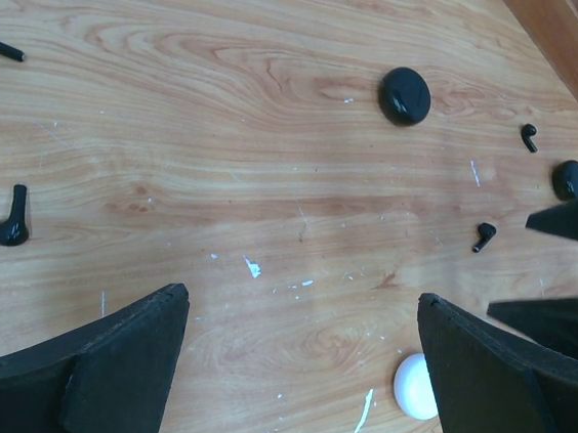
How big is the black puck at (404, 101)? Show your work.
True span ≈ 4.8 cm
Edges: (404, 68), (404, 125)
Span in the image = 125 - 68 = 57 px
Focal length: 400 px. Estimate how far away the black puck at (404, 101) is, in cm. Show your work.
Depth = focal length · true span / span in the image = 400 · 4.8 / 57 = 33.7 cm
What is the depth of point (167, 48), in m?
0.25
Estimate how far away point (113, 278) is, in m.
0.23
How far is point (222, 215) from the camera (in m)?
0.26
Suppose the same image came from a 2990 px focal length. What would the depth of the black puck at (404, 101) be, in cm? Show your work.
Depth = focal length · true span / span in the image = 2990 · 4.8 / 57 = 251.8 cm
